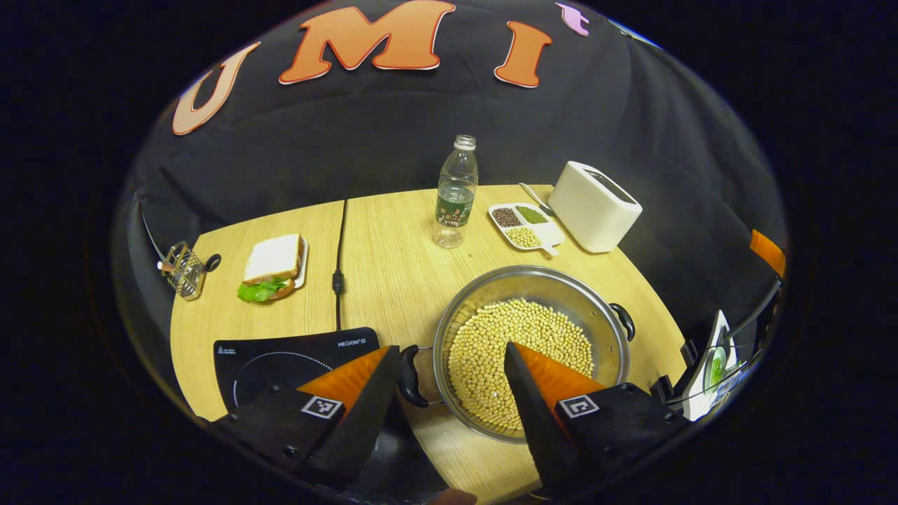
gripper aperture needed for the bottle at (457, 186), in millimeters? 57 millimeters.
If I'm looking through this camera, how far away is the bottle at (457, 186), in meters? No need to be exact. 0.31 meters.
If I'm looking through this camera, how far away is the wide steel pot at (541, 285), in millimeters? 310 millimeters.
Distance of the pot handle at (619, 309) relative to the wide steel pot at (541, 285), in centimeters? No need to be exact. 16 centimeters.
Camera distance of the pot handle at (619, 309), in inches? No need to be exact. 11 inches.
